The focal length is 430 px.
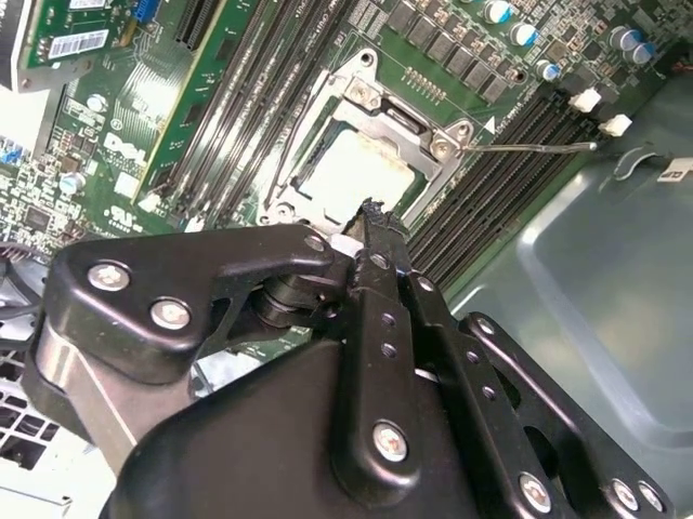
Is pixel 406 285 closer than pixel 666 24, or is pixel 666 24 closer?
pixel 406 285

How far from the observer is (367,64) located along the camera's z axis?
0.186 meters

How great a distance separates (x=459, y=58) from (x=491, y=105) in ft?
0.094

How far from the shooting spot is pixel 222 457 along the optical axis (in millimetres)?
56

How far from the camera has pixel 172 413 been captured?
0.065 metres

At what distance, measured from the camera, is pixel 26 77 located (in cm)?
13.0

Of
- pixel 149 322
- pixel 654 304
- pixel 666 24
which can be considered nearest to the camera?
pixel 149 322

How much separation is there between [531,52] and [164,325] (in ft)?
0.621

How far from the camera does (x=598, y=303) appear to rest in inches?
6.90

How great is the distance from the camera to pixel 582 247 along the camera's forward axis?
0.197 m

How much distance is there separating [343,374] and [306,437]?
0.048 feet

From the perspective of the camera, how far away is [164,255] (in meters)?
0.081

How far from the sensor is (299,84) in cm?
19.0

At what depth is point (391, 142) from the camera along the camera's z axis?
0.200 m

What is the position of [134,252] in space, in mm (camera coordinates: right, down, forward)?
(-38, -1, 77)

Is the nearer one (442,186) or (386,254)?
(386,254)

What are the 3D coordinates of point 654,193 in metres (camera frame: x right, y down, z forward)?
(0.129, -0.027, 0.176)

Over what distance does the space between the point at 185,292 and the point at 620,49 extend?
0.200 meters

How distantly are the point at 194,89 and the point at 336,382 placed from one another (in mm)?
140

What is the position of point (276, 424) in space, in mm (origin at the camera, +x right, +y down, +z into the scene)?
(-10, 25, 64)

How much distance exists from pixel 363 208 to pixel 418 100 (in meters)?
0.068

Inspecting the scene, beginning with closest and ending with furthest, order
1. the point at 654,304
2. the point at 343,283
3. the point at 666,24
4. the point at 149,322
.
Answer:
the point at 149,322 → the point at 343,283 → the point at 654,304 → the point at 666,24

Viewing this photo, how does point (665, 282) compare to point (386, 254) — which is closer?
point (386, 254)
